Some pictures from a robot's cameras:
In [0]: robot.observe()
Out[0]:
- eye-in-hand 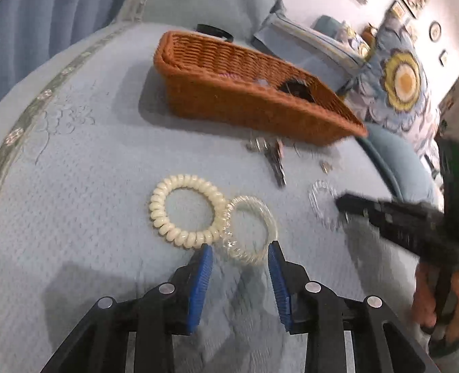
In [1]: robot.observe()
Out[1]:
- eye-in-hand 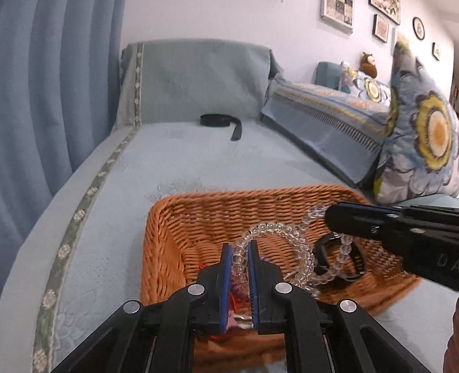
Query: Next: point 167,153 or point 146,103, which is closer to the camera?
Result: Point 167,153.
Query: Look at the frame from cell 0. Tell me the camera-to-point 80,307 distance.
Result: Approximately 77 millimetres.
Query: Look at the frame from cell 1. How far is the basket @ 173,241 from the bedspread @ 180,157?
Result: Approximately 339 millimetres.
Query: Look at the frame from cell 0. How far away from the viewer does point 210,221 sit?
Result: Approximately 142 millimetres.
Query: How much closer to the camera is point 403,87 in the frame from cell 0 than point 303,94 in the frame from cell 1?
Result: 412 millimetres.
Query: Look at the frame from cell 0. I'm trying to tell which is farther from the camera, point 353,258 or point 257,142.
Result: Point 257,142.
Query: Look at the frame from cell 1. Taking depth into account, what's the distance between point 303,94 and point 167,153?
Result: Approximately 594 millimetres.
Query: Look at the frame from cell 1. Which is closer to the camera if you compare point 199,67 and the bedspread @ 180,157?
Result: The bedspread @ 180,157.
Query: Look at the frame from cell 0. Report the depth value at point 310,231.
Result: Approximately 168 millimetres.
